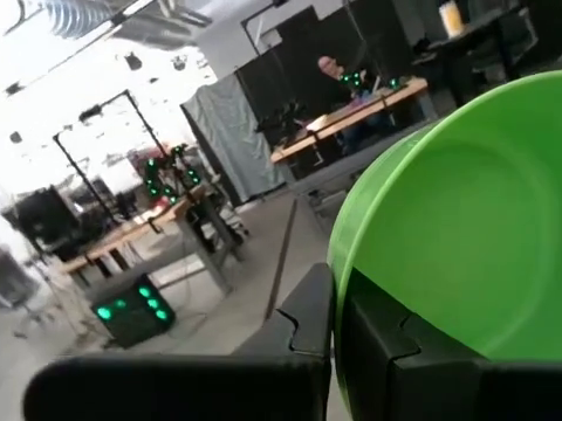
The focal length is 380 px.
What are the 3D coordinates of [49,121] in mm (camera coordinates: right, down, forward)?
(-2185, -847, 3647)

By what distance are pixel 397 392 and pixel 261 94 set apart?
12.379ft

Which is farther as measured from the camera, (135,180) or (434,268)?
(135,180)

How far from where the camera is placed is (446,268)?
0.447 feet

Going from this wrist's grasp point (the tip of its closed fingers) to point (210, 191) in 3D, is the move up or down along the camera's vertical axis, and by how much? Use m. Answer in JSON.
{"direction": "up", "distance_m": 0.193}

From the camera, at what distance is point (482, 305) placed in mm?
139

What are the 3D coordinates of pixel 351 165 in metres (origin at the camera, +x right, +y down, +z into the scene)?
(0.541, -0.343, 2.878)

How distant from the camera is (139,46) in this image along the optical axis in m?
3.818

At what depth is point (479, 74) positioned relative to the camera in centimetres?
318.8

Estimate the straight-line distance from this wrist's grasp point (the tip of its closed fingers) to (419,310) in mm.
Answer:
50

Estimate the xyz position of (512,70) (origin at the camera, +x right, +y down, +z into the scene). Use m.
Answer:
(1.896, -1.147, 3.022)

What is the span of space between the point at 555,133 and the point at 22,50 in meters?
4.277

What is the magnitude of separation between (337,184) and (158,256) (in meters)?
1.624

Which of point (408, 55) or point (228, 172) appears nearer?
point (408, 55)

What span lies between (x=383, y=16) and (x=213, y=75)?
5.840 ft

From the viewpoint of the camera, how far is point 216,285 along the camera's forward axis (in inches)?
133.88

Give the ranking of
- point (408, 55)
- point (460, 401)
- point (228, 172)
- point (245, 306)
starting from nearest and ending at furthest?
point (460, 401), point (245, 306), point (408, 55), point (228, 172)

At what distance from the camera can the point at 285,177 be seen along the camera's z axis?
2970mm

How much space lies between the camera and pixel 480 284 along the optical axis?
0.454 feet

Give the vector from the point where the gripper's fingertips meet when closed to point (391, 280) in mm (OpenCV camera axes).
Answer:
(25, 5, 25)

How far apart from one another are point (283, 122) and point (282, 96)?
53.0 cm

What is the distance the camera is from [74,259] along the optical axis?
3134 millimetres

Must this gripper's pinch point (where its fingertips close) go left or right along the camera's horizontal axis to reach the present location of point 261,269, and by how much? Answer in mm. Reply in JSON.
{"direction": "left", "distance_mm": 179}

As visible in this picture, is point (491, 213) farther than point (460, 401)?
Yes

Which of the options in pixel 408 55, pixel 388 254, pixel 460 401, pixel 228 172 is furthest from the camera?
pixel 228 172

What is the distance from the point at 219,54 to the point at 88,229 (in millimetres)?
2134

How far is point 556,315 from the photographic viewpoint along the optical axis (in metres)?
0.134
